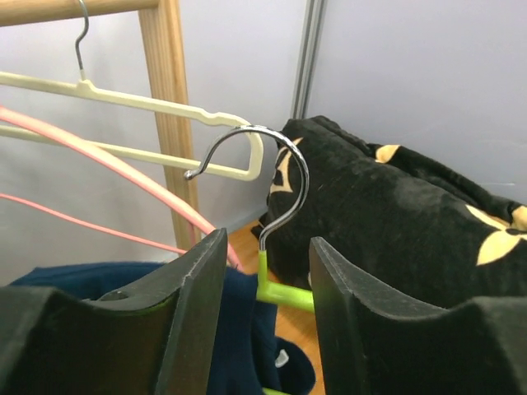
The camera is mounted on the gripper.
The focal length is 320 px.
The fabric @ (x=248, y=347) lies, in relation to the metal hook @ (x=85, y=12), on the right side of it in the image.
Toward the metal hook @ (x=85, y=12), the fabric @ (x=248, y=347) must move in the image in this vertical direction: up.
